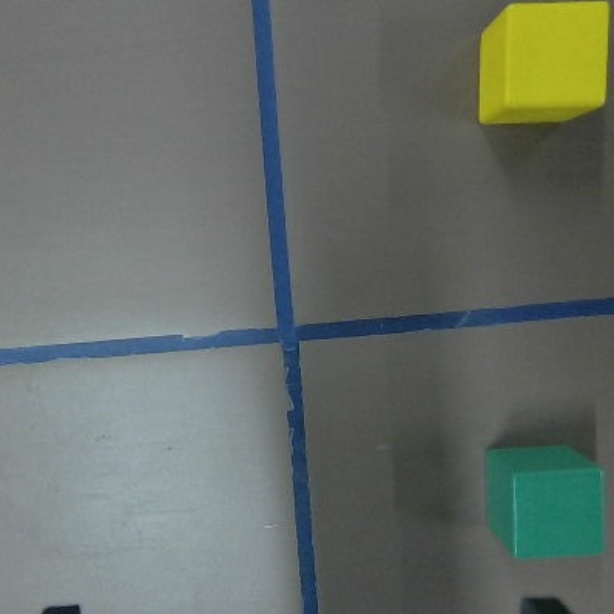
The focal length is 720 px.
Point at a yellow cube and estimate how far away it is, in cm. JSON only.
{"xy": [542, 50], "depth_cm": 35.2}
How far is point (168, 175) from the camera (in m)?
0.413
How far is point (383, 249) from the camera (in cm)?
41.6
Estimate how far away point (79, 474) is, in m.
0.443
